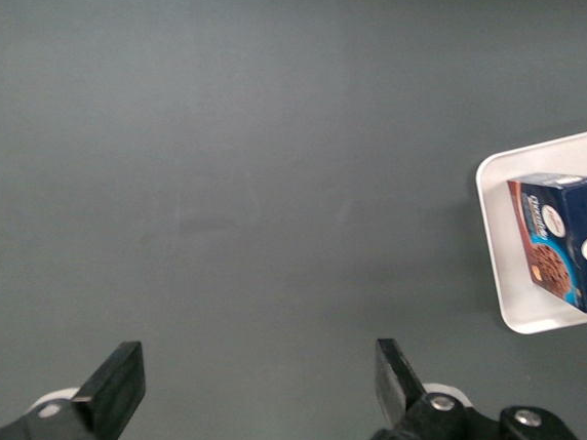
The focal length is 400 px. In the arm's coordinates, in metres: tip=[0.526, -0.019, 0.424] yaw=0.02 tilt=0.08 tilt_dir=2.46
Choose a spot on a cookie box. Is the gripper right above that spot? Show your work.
Cookie box: pixel (568, 240)
Where the gripper would land: (293, 215)
Offset right in the picture ≈ 0.318 m
Offset up in the picture ≈ -0.016 m
Picture right, in the arm's axes = (cos(yaw), sin(yaw)) = (cos(0.02), sin(0.02)) = (1.000, 0.020)
Picture up, in the arm's axes = (-sin(yaw), cos(yaw)) = (-0.020, 1.000)
Move = offset right × picture right + offset up × picture up = 0.318 × (1.000, 0.020) + (-0.016) × (-0.020, 1.000) = (0.318, -0.010) m
Goal = tip + move = (0.526, -0.019) + (0.318, -0.010) = (0.844, -0.029) m
Distance to move = √(0.318² + (-0.010)²) = 0.318 m
Lined up (within 0.02 m)? 0.318 ≥ 0.02, so no
